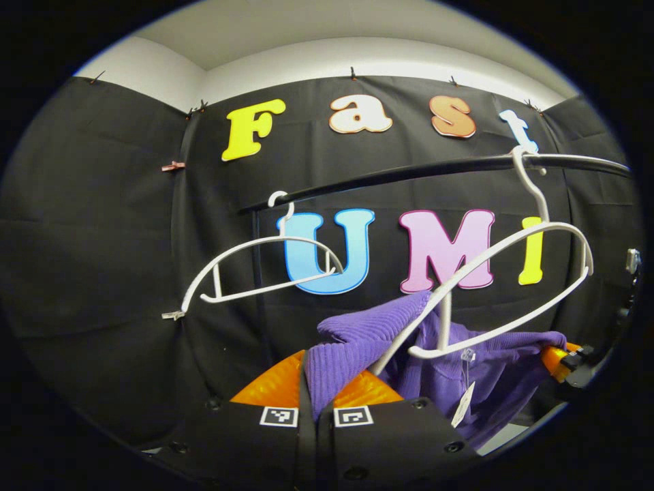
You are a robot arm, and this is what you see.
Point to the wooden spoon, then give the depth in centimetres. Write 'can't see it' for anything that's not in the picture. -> can't see it
Compute the depth of the surface at x=324, y=212 in camera coordinates. -> The camera is separated from the surface at x=324, y=212 by 72.8 cm.
